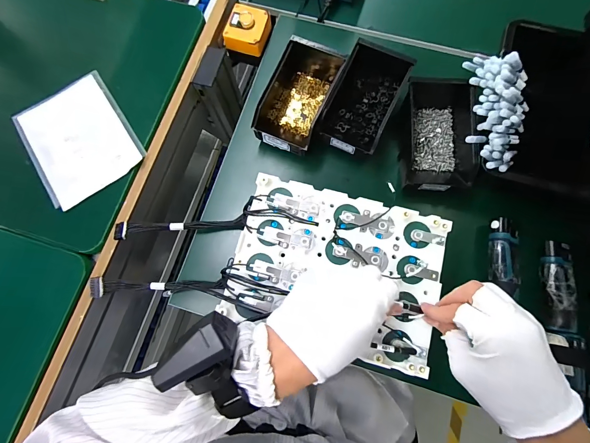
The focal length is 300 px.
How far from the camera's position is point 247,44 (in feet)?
1.820

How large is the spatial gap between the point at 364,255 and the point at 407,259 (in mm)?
50

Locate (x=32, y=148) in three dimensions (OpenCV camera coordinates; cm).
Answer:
(-42.6, -11.8, 49.0)

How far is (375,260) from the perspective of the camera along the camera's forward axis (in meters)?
0.346

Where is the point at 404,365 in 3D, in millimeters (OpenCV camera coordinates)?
(114, 149, 313)

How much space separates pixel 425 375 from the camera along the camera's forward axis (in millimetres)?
310

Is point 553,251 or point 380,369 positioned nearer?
point 380,369

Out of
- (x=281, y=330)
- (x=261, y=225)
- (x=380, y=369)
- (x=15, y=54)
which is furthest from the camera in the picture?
(x=15, y=54)

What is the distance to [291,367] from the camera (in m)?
0.253

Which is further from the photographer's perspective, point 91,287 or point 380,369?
point 91,287

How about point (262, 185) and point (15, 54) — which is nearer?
point (262, 185)

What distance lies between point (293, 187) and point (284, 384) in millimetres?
210

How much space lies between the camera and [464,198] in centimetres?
50.4

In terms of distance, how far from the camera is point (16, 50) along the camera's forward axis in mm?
678

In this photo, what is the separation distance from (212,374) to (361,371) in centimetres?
36.3

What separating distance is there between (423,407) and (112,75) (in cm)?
124.8

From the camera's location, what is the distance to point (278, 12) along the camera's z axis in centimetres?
60.5

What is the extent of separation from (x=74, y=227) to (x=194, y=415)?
40.1 centimetres

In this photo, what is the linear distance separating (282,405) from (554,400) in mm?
369

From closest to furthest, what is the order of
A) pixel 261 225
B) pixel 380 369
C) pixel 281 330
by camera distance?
pixel 281 330, pixel 380 369, pixel 261 225

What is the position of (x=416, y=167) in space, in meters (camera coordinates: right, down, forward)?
(0.208, -0.093, 0.514)

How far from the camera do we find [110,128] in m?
0.505

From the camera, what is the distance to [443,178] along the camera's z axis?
1.758ft
